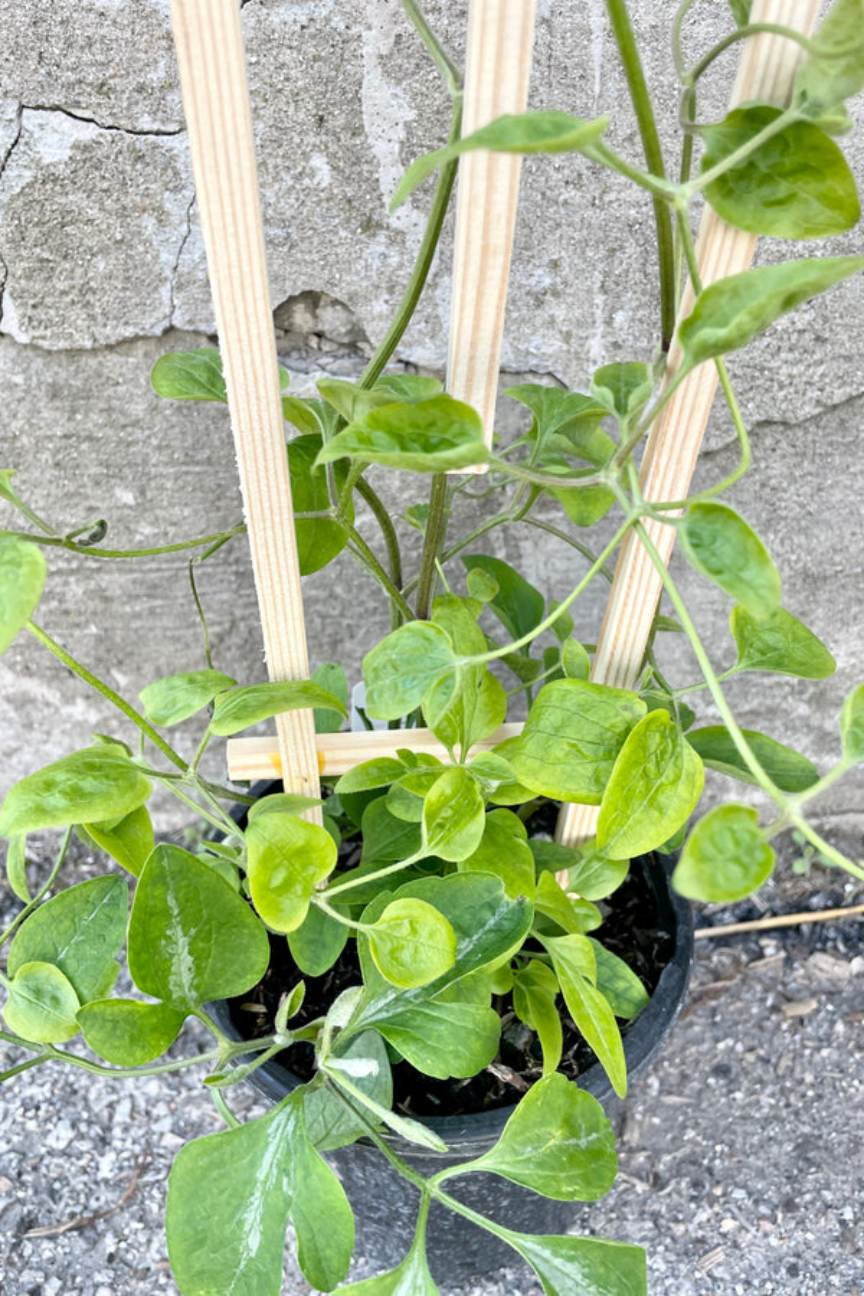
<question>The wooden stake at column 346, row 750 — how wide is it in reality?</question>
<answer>Close to 13 mm.</answer>
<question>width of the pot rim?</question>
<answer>About 165 mm across.</answer>
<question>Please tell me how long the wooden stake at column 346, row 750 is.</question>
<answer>Approximately 102 mm.</answer>
